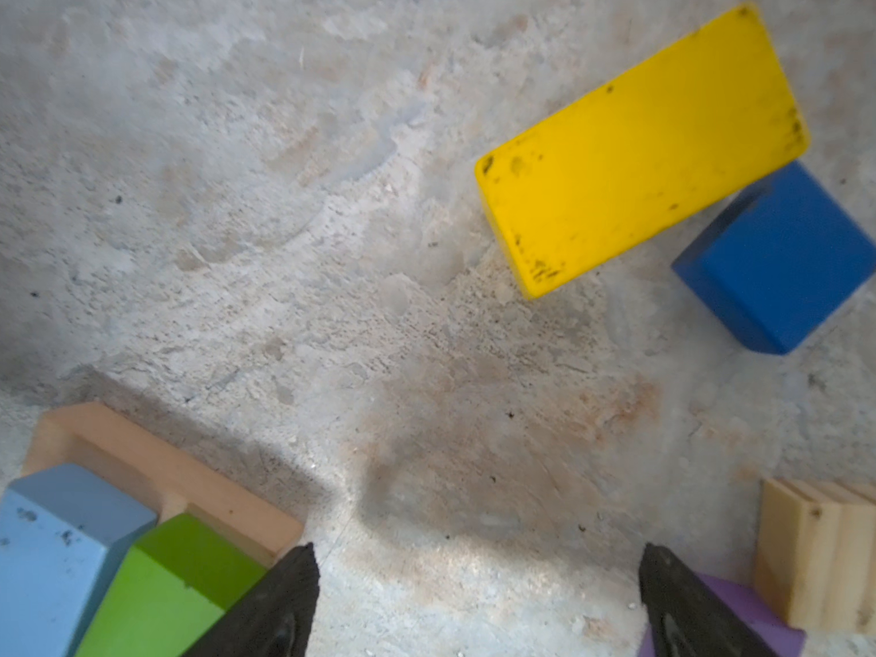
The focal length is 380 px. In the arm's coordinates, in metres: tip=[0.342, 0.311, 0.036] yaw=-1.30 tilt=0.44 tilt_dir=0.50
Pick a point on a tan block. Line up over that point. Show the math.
Tan block: pixel (85, 435)
Where the gripper would land: (478, 532)
Offset right in the picture ≈ -0.108 m
Offset up in the picture ≈ 0.028 m
Picture right, in the arm's axes = (cos(yaw), sin(yaw)) = (cos(-1.30), sin(-1.30)) = (0.267, -0.964)
Picture up, in the arm's axes = (-sin(yaw), cos(yaw)) = (0.964, 0.267)
Move = offset right × picture right + offset up × picture up = -0.108 × (0.267, -0.964) + 0.028 × (0.964, 0.267) = (-0.002, 0.112) m
New position = tip + move = (0.342, 0.311) + (-0.002, 0.112) = (0.340, 0.423) m
Length of the move = √((-0.002)² + 0.112²) = 0.112 m
Already lined up (within 0.02 m)? 0.112 ≥ 0.02, so no
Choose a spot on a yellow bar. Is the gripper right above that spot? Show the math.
Yellow bar: pixel (692, 125)
Where the gripper would land: (478, 532)
Offset right in the picture ≈ 0.043 m
Offset up in the picture ≈ 0.091 m
Picture right, in the arm's axes = (cos(yaw), sin(yaw)) = (cos(-1.30), sin(-1.30)) = (0.267, -0.964)
Picture up, in the arm's axes = (-sin(yaw), cos(yaw)) = (0.964, 0.267)
Move = offset right × picture right + offset up × picture up = 0.043 × (0.267, -0.964) + 0.091 × (0.964, 0.267) = (0.099, -0.017) m
New position = tip + move = (0.342, 0.311) + (0.099, -0.017) = (0.441, 0.294) m
Length of the move = √(0.099² + (-0.017)²) = 0.100 m
Lined up (within 0.02 m)? 0.100 ≥ 0.02, so no
